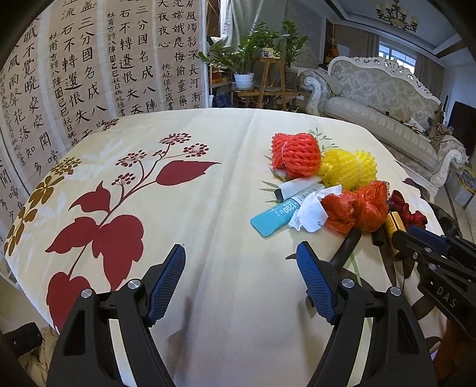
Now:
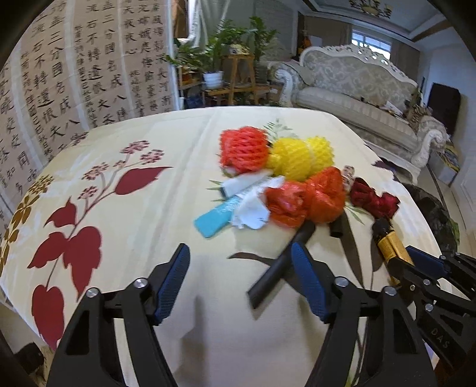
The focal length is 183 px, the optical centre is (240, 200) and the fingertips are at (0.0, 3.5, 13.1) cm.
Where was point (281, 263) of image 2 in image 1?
[335, 265]
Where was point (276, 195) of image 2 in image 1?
[332, 202]
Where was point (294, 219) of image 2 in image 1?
[345, 226]
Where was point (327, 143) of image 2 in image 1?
[372, 158]
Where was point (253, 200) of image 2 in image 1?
[314, 204]
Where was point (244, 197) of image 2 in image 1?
[302, 201]
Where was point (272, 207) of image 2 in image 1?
[327, 213]
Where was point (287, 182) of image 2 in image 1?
[342, 191]
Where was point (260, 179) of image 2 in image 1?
[311, 185]
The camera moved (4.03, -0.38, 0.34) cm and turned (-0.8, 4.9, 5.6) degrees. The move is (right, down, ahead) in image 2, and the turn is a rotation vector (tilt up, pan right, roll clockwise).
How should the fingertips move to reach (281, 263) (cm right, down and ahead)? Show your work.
Match in image 1: (335, 265)
Lens distortion: too large to triangulate
Depth by eye ≈ 13.4 cm
Right of the camera ≈ 3.2 cm
Down from the camera ≈ 4.9 cm
From the fingertips = (right, down, depth) - fingertips = (3.2, 4.9, 13.4) - (0.0, 3.5, 13.1) = (3.2, 1.4, 0.3) cm
Between the fingers? maybe
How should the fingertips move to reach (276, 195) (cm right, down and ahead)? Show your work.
Match in image 1: (332, 202)
Lens distortion: too large to triangulate
Depth by eye ≈ 15.9 cm
Right of the camera = (x - centre x) * depth / focal length = (276 - 240) * 15.9 / 183 = 3.1 cm
Down from the camera = (y - centre y) * depth / focal length = (195 - 200) * 15.9 / 183 = -0.4 cm
From the fingertips = (right, down, depth) - fingertips = (3.1, -0.4, 15.9) - (0.0, 3.5, 13.1) = (3.1, -3.9, 2.8) cm
Between the fingers? no
